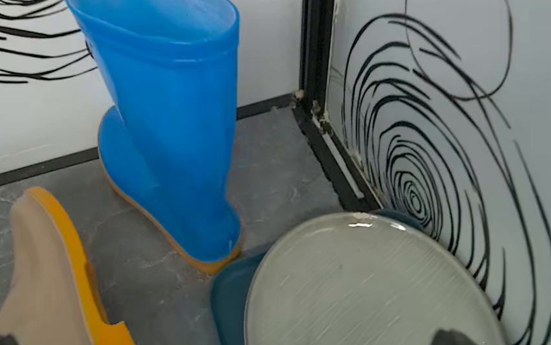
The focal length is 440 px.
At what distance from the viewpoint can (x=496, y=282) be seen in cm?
39.2

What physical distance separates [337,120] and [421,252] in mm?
226

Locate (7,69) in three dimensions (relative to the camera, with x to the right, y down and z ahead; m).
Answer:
(-0.308, -0.109, 0.456)

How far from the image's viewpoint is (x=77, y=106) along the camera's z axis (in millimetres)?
519

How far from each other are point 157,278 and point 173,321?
4.5 centimetres

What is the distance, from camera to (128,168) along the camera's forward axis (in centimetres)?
46.5

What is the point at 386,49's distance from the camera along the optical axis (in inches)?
17.31

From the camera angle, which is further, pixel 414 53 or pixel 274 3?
pixel 274 3

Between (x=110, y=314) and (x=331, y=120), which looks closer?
(x=110, y=314)

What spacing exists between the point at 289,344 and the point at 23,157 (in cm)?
40.2

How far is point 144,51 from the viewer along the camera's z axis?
24.1 cm

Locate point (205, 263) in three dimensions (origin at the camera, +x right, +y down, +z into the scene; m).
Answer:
(-0.071, 0.079, 0.435)

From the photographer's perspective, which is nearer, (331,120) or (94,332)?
(94,332)

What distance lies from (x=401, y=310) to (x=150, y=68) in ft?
0.97

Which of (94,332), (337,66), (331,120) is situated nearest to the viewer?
(94,332)

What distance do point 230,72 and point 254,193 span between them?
0.828 ft

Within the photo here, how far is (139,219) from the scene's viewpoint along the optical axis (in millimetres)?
482

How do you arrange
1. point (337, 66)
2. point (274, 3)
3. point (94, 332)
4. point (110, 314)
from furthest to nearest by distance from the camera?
point (337, 66) > point (274, 3) > point (110, 314) > point (94, 332)

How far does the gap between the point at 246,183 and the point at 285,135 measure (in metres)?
0.09

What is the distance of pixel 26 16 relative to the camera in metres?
0.42

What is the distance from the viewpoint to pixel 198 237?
1.334ft

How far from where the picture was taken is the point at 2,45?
43.5 cm

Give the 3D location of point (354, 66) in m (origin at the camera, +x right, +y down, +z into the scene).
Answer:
(0.089, -0.119, 0.516)
